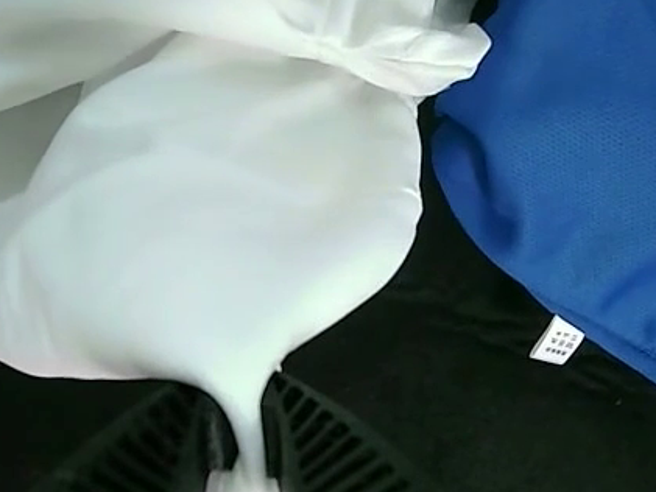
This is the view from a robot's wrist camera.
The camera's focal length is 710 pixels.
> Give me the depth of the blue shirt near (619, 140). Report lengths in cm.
22.3 cm
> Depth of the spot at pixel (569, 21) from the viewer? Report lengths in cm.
21.6 cm
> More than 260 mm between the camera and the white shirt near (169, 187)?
no
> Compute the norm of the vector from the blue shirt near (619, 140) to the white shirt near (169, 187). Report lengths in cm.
14.2 cm
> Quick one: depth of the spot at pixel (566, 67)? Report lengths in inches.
8.6 in
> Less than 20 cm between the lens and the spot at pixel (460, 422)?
no
